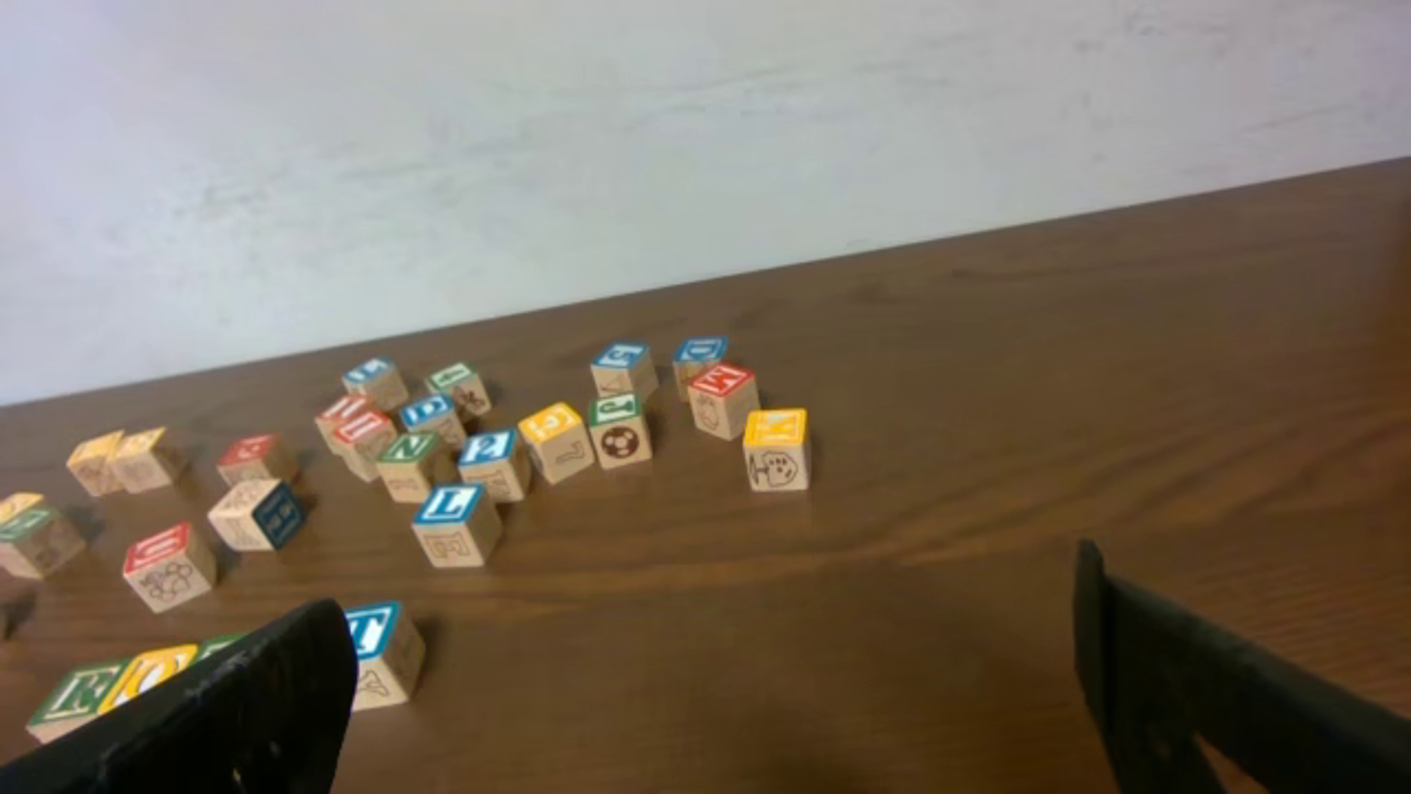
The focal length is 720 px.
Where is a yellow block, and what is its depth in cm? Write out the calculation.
Pixel: (777, 426)
Endpoints: (745, 429), (804, 426)
Size in the image = √((804 − 745)² + (429 − 426)²) = 59 px
Actual size ≈ 3.0 cm
Distance = focal length × actual size / size in the image = 720 × 3.0 / 59 = 36.6 cm
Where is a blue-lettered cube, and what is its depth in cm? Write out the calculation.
Pixel: (256, 517)
Endpoints: (232, 489), (285, 542)
Size in the image = √((285 − 232)² + (542 − 489)²) = 75 px
Actual size ≈ 4.3 cm
Distance = focal length × actual size / size in the image = 720 × 4.3 / 75 = 41.3 cm
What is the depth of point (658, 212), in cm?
59.1
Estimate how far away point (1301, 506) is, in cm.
29.8
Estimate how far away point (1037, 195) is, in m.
0.583
